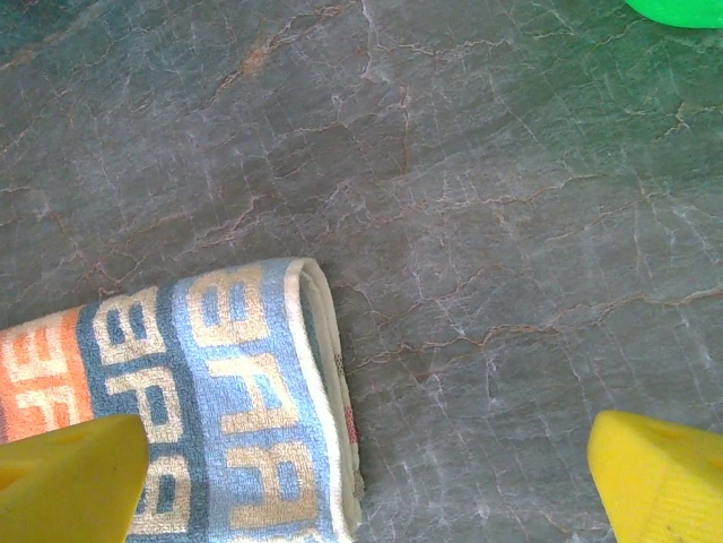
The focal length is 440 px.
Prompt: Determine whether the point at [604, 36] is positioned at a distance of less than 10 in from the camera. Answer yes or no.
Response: yes

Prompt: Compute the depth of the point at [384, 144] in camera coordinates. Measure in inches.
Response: 7.9

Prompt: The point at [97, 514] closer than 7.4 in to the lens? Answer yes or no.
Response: yes

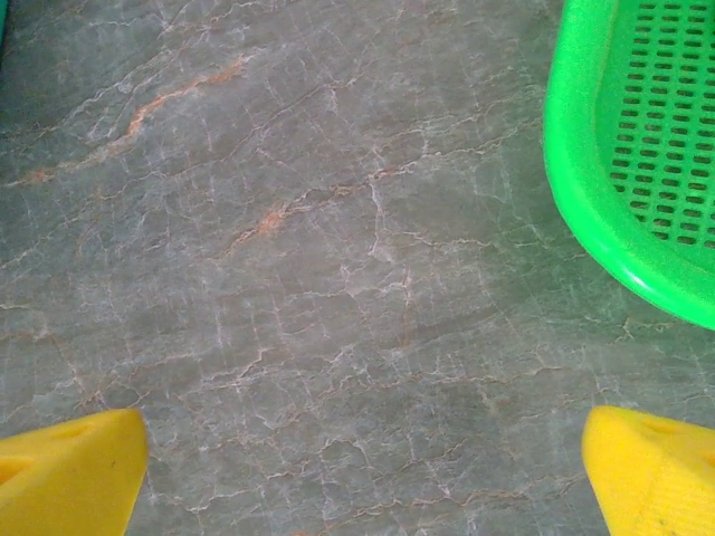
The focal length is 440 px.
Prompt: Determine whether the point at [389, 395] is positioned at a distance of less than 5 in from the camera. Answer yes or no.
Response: no

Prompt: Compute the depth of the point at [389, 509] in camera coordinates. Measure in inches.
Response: 8.5

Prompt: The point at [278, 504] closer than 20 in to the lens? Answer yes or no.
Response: yes

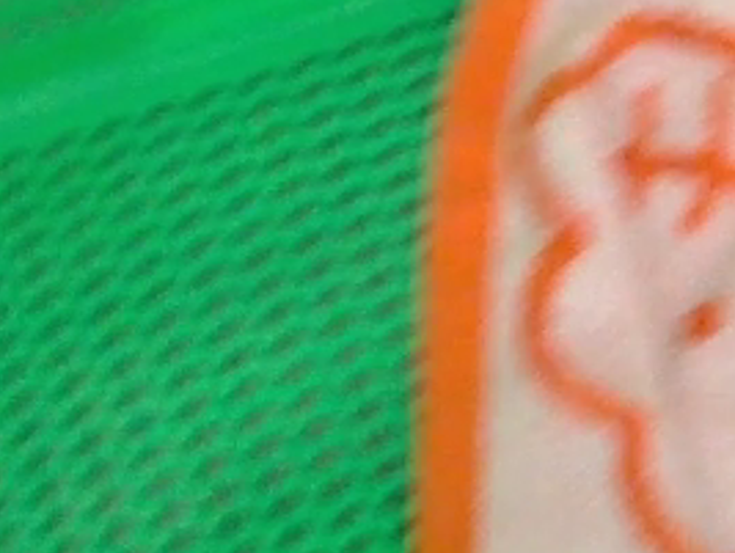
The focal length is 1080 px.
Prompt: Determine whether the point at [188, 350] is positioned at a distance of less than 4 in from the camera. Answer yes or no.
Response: no

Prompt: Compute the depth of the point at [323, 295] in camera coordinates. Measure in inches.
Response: 9.4

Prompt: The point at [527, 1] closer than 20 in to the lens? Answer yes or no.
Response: yes

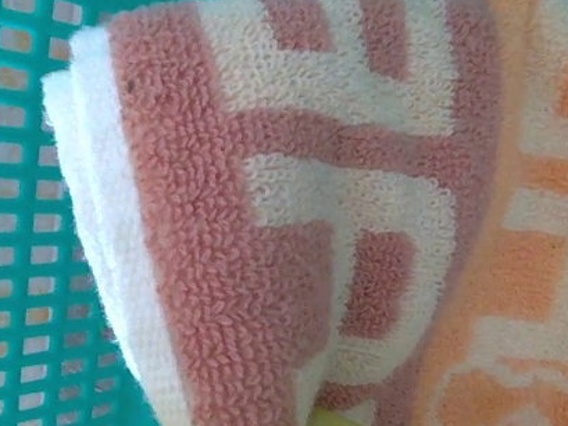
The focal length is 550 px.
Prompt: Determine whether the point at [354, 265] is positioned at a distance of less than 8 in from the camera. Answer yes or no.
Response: yes

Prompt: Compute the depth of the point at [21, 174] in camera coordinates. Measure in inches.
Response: 6.4

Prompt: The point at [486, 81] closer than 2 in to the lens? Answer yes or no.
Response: no

